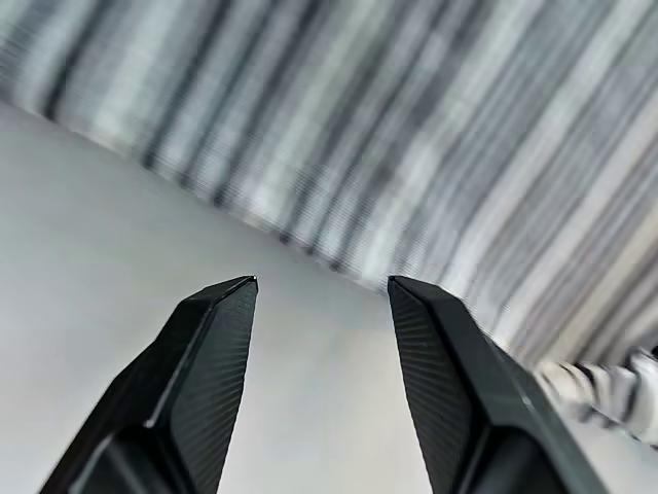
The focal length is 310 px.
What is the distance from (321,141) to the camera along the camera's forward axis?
0.411 ft

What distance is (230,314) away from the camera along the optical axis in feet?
0.25

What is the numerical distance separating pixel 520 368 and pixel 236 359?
65 millimetres

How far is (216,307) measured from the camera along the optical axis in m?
0.07

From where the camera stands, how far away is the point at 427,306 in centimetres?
6.9

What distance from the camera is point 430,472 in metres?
0.07

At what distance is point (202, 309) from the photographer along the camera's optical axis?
6.9cm

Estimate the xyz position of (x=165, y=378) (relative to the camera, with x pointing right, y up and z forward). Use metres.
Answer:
(-0.029, -0.020, 0.056)

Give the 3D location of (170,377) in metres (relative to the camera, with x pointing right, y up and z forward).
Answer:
(-0.028, -0.020, 0.056)

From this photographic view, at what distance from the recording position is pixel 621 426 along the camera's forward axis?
16.8 cm

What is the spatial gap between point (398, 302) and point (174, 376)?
0.188 ft

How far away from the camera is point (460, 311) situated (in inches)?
2.67

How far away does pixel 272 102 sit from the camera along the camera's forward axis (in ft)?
0.40

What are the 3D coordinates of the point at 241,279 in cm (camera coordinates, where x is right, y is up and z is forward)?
(-2.6, -0.4, 9.2)
